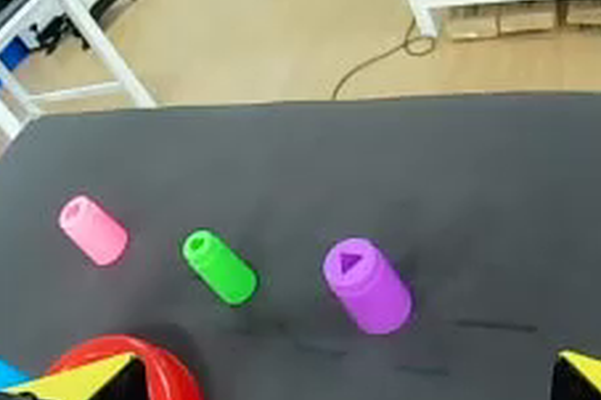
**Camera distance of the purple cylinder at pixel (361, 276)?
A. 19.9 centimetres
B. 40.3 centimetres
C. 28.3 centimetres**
C

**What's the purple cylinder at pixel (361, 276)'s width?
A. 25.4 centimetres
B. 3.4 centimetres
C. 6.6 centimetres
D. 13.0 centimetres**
B

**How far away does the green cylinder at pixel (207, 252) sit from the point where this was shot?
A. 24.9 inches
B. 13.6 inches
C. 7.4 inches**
B

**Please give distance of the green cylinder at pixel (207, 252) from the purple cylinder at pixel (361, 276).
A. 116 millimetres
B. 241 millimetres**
A

